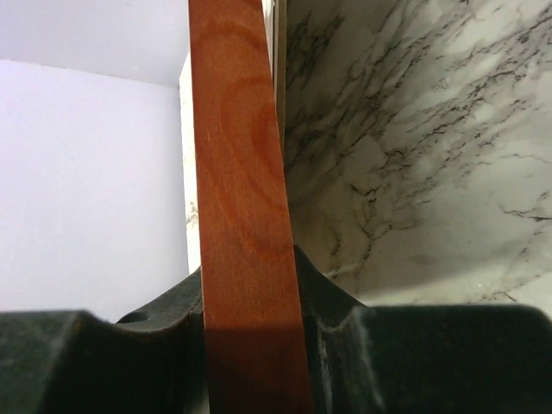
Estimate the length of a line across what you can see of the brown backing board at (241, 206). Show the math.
Physical span ≈ 2.2 cm
Edges: (199, 210), (286, 203)
Span in the image = √((286 − 199)² + (210 − 203)²) = 87 px
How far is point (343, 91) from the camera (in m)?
0.263
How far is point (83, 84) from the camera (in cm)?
76.8
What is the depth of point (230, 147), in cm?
9.1
